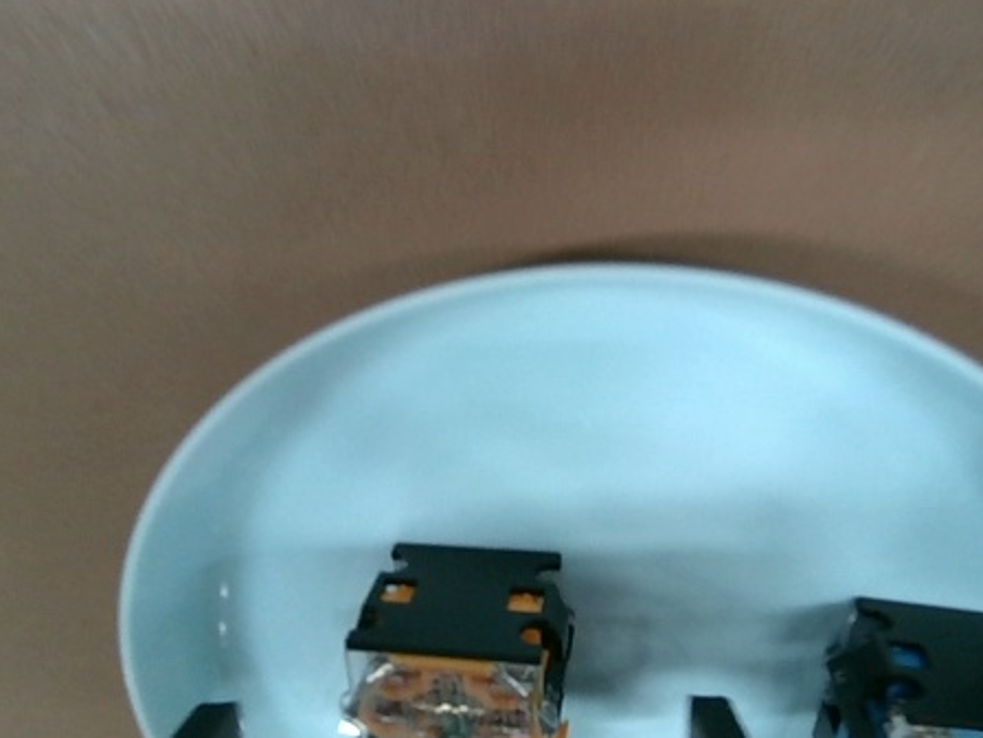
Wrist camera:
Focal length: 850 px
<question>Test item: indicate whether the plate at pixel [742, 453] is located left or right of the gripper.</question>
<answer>right</answer>
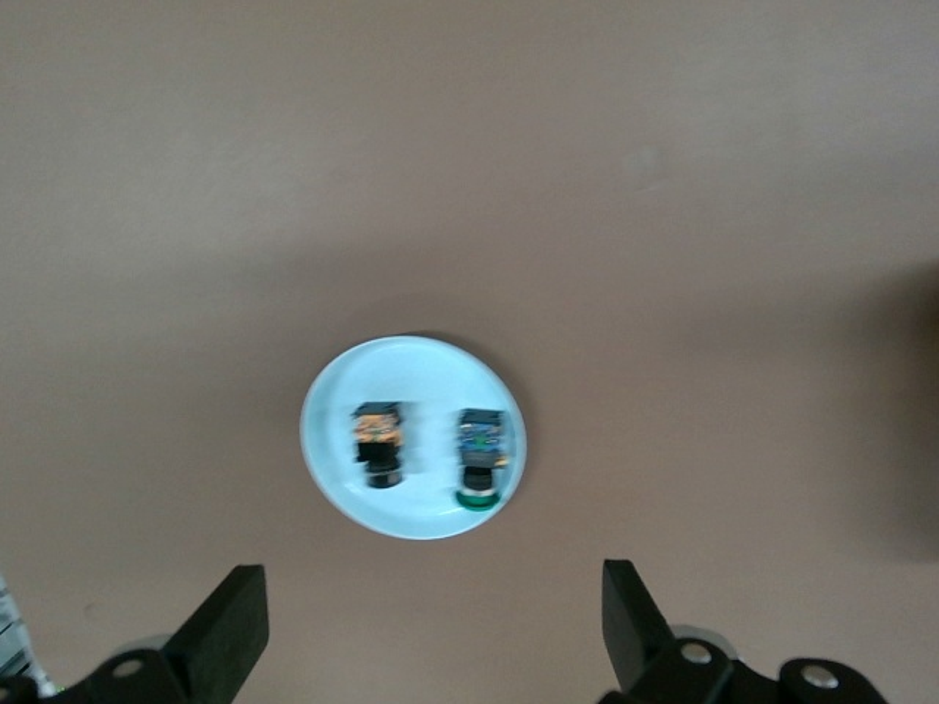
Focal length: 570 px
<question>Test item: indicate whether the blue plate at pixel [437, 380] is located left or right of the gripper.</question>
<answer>left</answer>
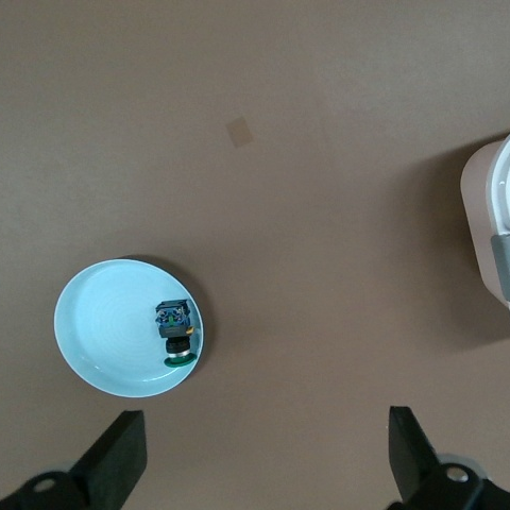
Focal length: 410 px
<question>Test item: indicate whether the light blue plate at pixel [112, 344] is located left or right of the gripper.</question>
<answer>left</answer>
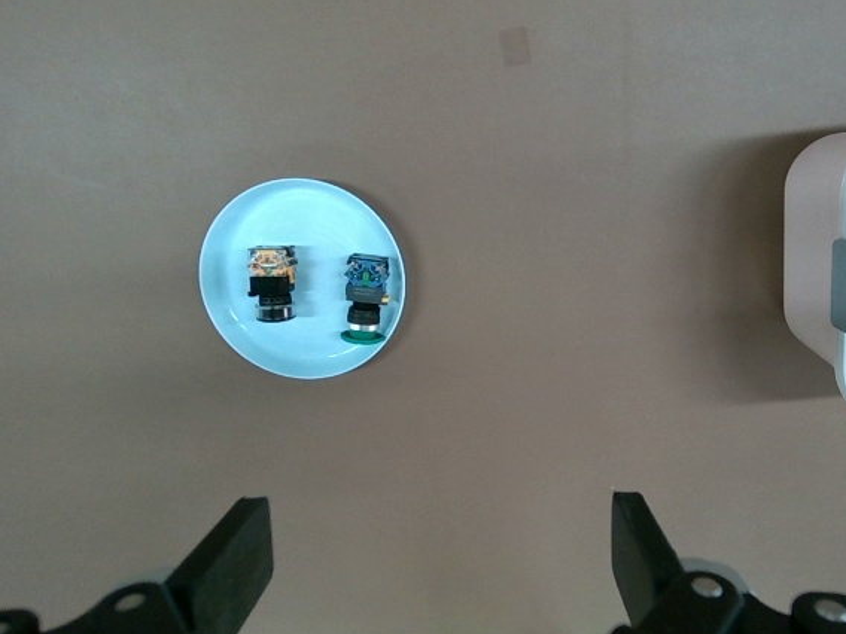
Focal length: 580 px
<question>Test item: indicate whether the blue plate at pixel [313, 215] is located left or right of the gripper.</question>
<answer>left</answer>
